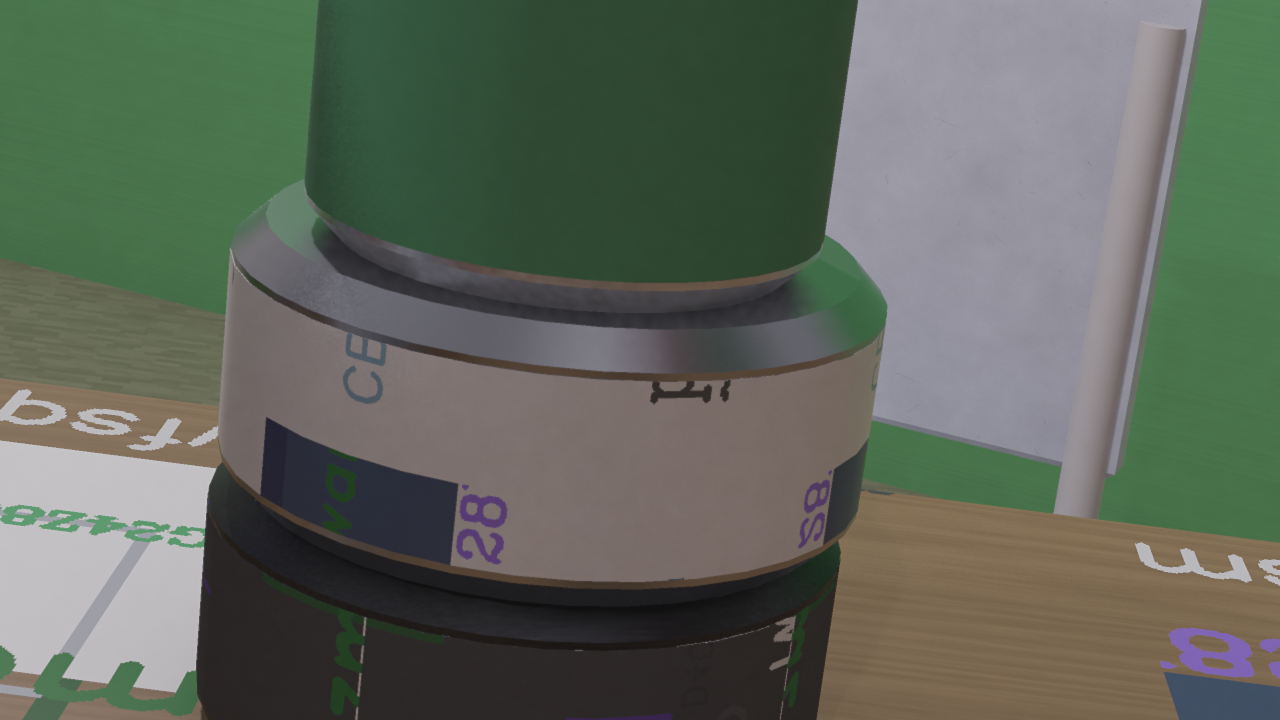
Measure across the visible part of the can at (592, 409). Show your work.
Actual size ≈ 8.2 cm
Endpoints: (222, 370), (868, 439)
Apparent size = √((868 − 222)² + (439 − 370)²) = 650 px
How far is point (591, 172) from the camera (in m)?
0.291
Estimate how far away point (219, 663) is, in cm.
33.0
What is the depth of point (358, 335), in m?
0.298
